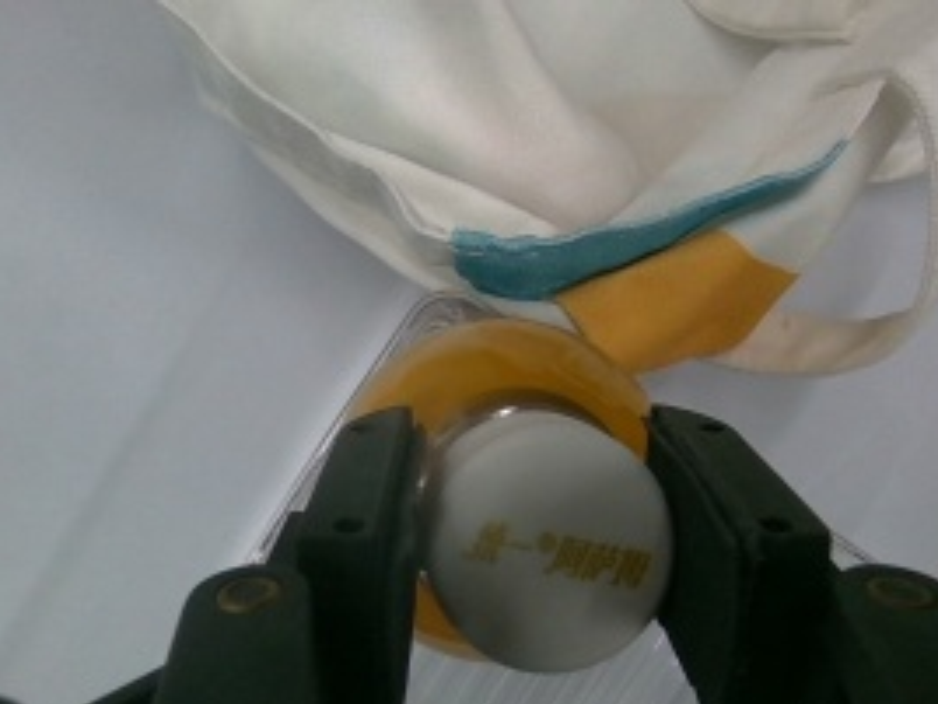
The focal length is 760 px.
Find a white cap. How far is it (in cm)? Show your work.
Pixel: (547, 527)
Endpoints: (547, 411), (547, 670)
Size in pixels = 670 - 411 = 259 px
Physical size: about 3.1 cm
Distance from the camera = focal length * physical size / size in pixels = 760 * 3.1 / 259 = 9.1 cm
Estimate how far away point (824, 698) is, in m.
0.072
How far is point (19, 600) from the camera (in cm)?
25.0
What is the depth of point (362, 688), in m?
0.075
